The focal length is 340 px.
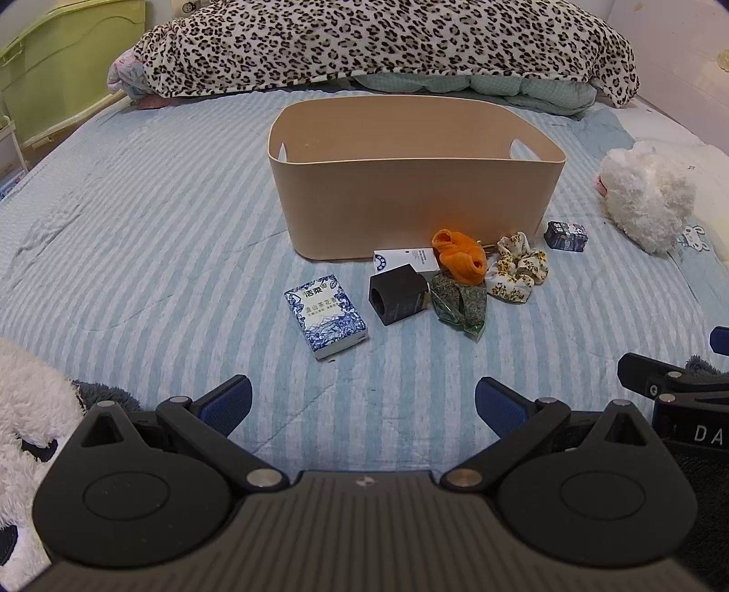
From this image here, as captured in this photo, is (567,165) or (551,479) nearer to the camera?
(551,479)

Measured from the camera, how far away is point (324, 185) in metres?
0.27

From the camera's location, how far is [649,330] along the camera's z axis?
0.927 ft

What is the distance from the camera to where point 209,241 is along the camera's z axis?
0.36 metres

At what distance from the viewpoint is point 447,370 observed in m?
0.27

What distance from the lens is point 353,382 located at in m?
0.26

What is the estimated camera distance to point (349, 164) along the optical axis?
25.3 cm

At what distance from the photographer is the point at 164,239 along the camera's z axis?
14.31 inches

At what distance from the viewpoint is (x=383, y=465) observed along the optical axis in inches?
8.57

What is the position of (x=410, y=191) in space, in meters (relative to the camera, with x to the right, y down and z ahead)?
(0.038, -0.089, 0.278)

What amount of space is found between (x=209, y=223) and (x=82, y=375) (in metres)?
0.24

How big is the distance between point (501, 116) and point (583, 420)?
1.439 feet

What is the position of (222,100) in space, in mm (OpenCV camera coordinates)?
(-375, -512, 728)

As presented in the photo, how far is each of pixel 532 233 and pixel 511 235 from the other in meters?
0.03

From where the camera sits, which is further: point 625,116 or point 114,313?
point 625,116

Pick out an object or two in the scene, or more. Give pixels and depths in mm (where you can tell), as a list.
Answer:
- green packet (460, 308): 278 mm
- black box (399, 294): 279 mm
- panda plush (32, 410)
- beige bin (410, 201): 287 mm
- green cabinet (64, 64)
- white fluffy toy (647, 196): 333 mm

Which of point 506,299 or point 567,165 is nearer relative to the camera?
point 506,299

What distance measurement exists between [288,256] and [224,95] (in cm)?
72.1
